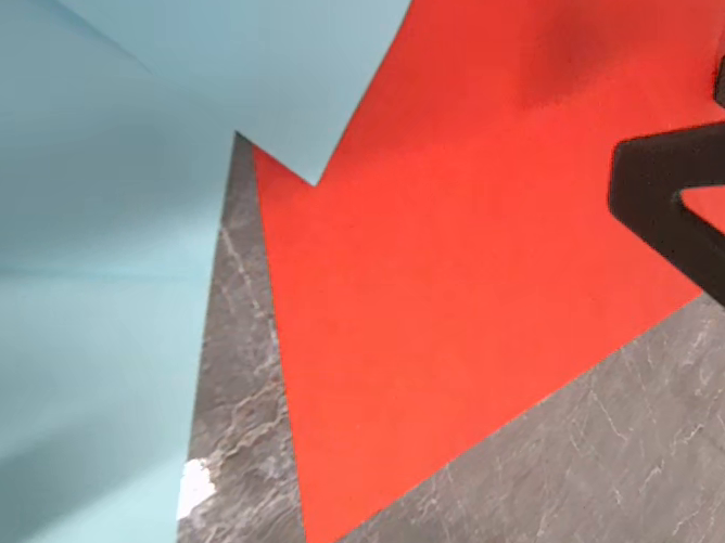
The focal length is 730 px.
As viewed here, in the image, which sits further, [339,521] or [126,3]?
[339,521]

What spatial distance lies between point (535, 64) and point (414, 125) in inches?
1.48

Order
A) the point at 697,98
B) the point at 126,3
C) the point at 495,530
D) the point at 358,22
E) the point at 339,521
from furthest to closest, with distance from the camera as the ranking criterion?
the point at 697,98, the point at 495,530, the point at 339,521, the point at 358,22, the point at 126,3

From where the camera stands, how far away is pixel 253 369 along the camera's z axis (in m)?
0.13

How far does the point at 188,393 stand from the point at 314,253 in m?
0.03

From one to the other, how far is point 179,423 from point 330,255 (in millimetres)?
35

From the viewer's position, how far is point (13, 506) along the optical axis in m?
0.11

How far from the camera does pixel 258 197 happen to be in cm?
11.9

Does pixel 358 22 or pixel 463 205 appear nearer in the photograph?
pixel 358 22

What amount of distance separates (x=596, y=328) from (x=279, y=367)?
0.10m

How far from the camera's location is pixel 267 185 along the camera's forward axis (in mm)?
120

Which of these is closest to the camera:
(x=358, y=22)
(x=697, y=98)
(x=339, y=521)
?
(x=358, y=22)

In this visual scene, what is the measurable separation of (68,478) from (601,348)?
0.14m

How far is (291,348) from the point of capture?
0.426 feet

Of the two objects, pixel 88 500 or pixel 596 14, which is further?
pixel 596 14

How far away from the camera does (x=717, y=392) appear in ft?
0.89

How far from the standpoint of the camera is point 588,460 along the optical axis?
0.21 m

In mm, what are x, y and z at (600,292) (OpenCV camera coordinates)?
(67, 5, 193)

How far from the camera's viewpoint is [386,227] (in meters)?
0.14

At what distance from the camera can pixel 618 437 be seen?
22.1cm

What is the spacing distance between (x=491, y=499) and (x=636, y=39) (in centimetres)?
11.6

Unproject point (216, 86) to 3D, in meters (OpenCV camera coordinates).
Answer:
(-0.020, -0.025, 0.111)

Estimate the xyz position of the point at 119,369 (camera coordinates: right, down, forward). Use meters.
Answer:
(-0.033, 0.013, 0.111)
